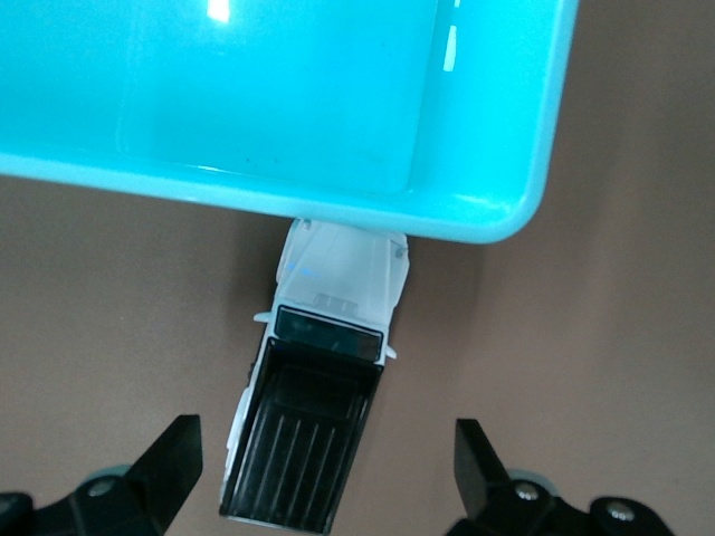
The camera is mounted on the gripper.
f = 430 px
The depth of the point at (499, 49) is 0.125 m.
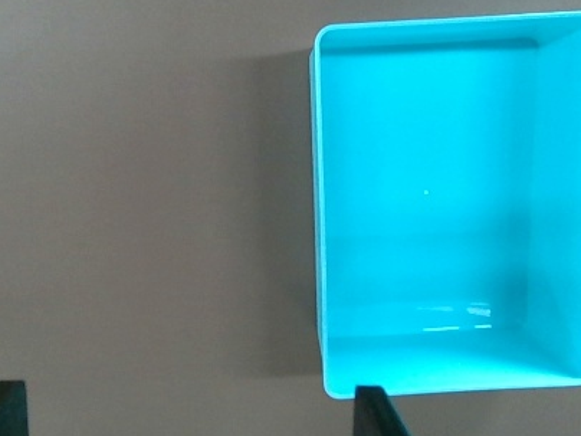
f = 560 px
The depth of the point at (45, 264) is 0.556 m.
